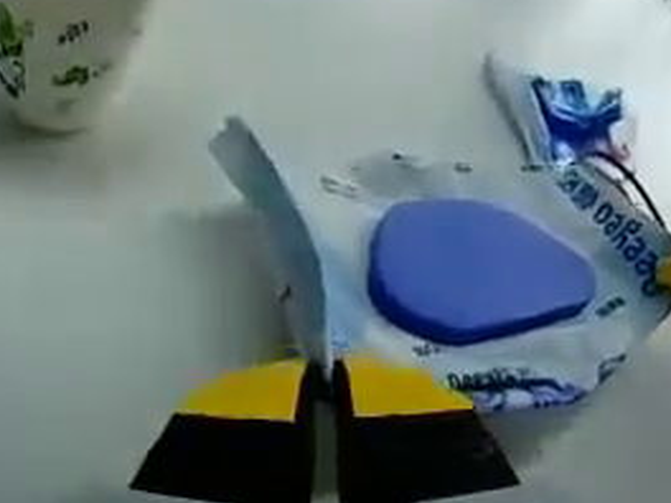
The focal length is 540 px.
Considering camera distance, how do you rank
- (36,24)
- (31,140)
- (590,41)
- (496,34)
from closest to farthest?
(36,24) → (31,140) → (496,34) → (590,41)

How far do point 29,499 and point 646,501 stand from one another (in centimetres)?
27.0

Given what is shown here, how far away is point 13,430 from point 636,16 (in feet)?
3.344

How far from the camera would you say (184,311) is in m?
0.182

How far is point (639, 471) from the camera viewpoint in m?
0.233

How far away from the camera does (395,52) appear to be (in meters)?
0.331

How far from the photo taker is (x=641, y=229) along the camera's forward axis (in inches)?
8.96

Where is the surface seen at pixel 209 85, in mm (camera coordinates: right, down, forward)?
(-60, -77, 241)

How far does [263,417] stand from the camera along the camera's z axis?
9.0cm

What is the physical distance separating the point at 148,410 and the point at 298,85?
7.15 inches

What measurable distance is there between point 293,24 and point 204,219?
15.5cm

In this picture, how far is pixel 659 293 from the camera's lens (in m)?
0.218

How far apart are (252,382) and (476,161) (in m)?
0.237

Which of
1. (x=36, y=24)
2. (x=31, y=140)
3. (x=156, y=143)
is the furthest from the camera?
(x=156, y=143)

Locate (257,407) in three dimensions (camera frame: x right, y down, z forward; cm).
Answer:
(-1.3, 2.8, 9.3)

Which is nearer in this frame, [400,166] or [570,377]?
[570,377]

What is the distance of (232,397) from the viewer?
9.6 cm

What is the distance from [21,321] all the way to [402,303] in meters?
0.125

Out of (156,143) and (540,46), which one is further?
(540,46)

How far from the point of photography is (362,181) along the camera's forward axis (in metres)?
0.225

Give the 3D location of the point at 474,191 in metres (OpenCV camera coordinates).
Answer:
(0.064, -0.026, 0.241)

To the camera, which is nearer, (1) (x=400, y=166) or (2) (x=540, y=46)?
(1) (x=400, y=166)

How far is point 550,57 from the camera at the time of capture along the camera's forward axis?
1.482 feet
